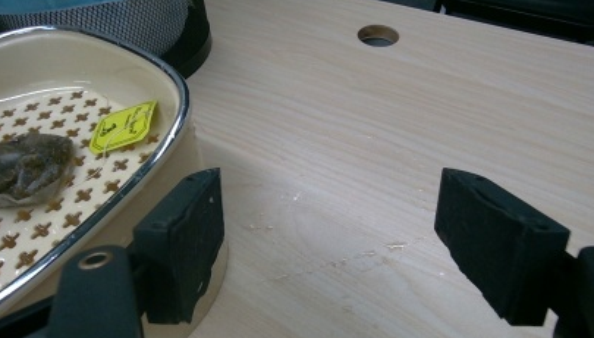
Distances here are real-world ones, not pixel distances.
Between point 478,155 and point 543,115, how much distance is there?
8.7 centimetres

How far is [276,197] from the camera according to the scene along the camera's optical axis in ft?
0.822

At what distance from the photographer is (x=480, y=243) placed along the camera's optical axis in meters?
0.078

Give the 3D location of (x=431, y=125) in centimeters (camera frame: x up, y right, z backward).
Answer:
(4.0, 12.3, -28.8)

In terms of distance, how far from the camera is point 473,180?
8.7cm

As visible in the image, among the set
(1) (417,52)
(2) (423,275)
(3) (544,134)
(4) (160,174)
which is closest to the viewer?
(4) (160,174)

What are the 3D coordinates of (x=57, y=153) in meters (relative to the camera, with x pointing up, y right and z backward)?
(0.007, -0.103, -0.137)

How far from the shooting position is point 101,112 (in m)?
0.165

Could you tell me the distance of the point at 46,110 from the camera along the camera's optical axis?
168 mm

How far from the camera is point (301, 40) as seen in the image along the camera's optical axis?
38.2cm

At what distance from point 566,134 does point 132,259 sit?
0.346 m

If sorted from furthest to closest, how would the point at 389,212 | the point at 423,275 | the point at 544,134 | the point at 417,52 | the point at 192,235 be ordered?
the point at 417,52 > the point at 544,134 > the point at 389,212 > the point at 423,275 > the point at 192,235

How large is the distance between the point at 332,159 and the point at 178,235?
211 mm

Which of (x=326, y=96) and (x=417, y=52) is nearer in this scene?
(x=326, y=96)

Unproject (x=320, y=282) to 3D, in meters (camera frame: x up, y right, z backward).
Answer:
(-0.074, 0.015, -0.209)

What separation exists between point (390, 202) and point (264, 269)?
0.348 ft

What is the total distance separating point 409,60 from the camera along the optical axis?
34.7 cm

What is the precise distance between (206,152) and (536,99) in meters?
0.317

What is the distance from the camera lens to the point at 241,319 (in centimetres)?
19.8

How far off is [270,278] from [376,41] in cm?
30.6

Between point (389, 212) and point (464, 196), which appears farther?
point (389, 212)

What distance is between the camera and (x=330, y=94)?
32.0 cm
